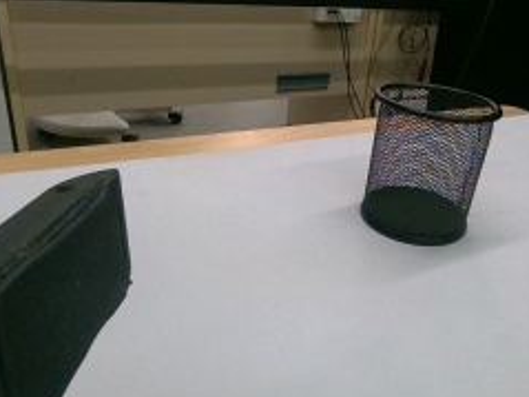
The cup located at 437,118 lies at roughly 30.7 centimetres from the camera.
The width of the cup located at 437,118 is 7.7 centimetres.
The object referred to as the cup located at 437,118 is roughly 12.6 centimetres long.
